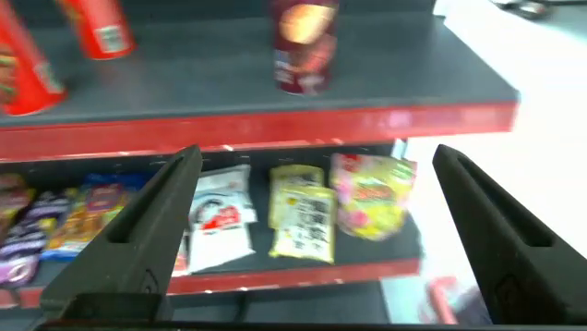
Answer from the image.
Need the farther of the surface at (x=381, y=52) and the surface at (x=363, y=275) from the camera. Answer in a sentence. Comparing how far the surface at (x=381, y=52) and the surface at (x=363, y=275) are from the camera, the farther is the surface at (x=363, y=275).
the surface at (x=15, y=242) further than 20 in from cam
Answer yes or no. yes
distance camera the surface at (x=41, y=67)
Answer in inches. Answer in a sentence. The z-distance from the camera to the surface at (x=41, y=67) is 14.0 in.
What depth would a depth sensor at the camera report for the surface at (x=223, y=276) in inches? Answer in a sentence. Relative to the camera, the surface at (x=223, y=276) sits at a depth of 26.4 in.
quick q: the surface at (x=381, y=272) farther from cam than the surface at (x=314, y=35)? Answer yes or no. yes
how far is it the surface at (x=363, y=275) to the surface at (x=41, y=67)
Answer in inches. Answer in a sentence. Taking depth into account, the surface at (x=363, y=275) and the surface at (x=41, y=67) are 25.8 in apart.
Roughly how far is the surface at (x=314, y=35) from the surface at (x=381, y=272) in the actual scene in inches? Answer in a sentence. A string stretched from the surface at (x=314, y=35) to the surface at (x=381, y=272) would measure 21.4 in.
